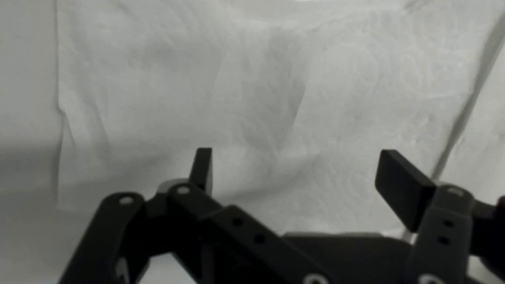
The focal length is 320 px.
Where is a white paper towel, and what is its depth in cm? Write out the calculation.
Location: (316, 87)
Edge pixels: (59, 100), (466, 100)
Span in the image = 466 − 59 = 407 px
True span ≈ 22.9 cm
Distance = focal length × true span ÷ span in the image = 320 × 22.9 ÷ 407 = 18.0 cm
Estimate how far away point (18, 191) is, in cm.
19.6
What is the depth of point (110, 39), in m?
0.162
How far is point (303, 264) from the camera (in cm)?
7.3
